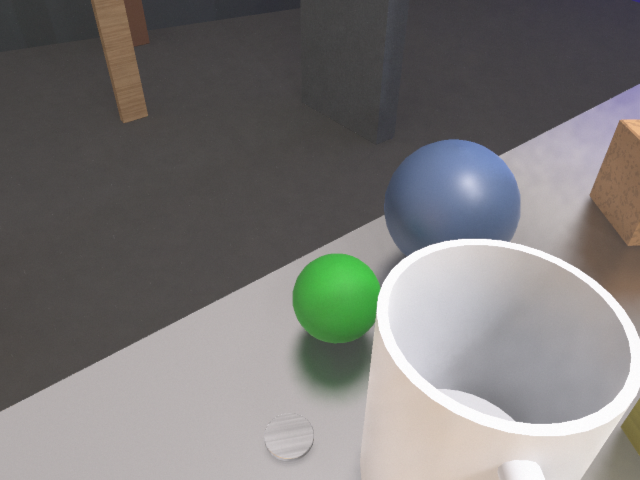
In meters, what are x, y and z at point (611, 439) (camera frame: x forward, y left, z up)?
(0.208, -0.114, -0.078)

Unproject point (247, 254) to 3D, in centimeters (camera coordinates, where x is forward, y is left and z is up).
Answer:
(154.5, 21.0, -4.2)

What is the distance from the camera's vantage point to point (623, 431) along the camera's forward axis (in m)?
0.210

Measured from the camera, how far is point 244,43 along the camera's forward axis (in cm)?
288.2

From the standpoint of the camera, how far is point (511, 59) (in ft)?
8.988

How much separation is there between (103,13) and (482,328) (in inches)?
81.57

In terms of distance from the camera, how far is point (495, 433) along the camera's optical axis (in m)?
0.121

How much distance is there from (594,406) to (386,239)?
159 mm

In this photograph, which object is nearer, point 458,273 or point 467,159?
point 458,273

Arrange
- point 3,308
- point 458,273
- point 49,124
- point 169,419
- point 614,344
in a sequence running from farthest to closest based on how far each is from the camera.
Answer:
point 49,124, point 3,308, point 169,419, point 458,273, point 614,344

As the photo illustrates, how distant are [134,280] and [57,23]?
79.97 inches

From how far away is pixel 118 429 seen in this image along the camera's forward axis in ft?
0.685

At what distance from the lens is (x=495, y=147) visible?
6.687 ft

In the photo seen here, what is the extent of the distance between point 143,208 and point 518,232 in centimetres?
156.6

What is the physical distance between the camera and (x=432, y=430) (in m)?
0.133

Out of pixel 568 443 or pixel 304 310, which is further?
pixel 304 310

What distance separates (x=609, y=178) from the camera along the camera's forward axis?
0.313m
